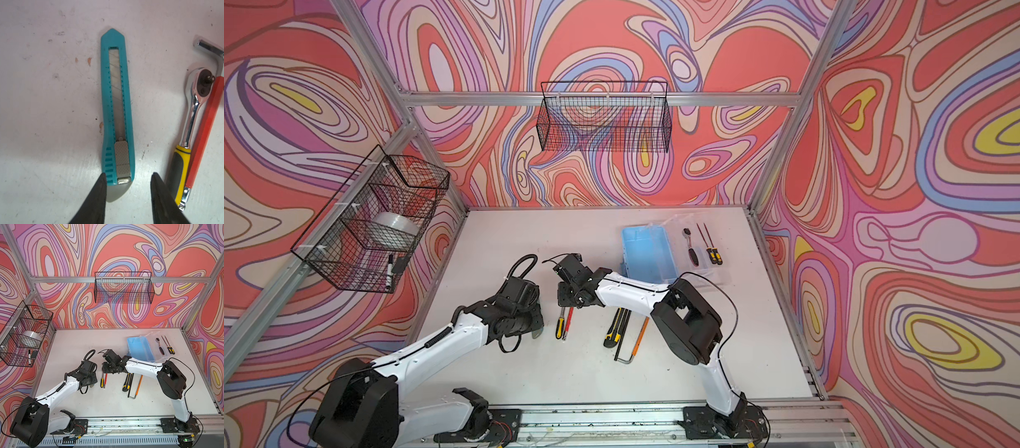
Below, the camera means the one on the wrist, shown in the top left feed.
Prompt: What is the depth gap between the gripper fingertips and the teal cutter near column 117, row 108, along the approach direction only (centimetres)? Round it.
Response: 5 cm

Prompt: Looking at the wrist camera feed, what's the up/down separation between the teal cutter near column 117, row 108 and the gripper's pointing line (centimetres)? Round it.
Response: Up by 3 cm

